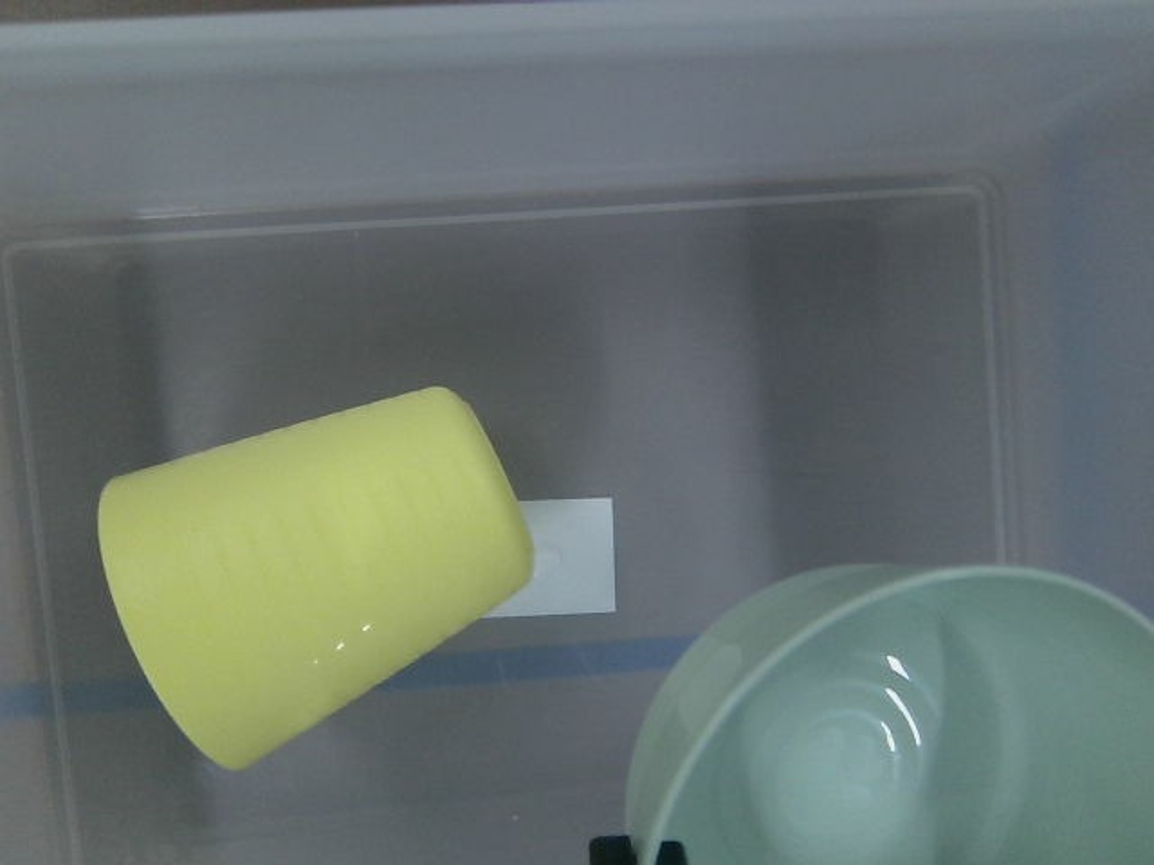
<question>Suppose the left side of the image were blacked out. Would the yellow cup be hidden?</question>
<answer>yes</answer>
<question>Is it true that the yellow cup is anywhere but the left half of the image?</question>
<answer>no</answer>
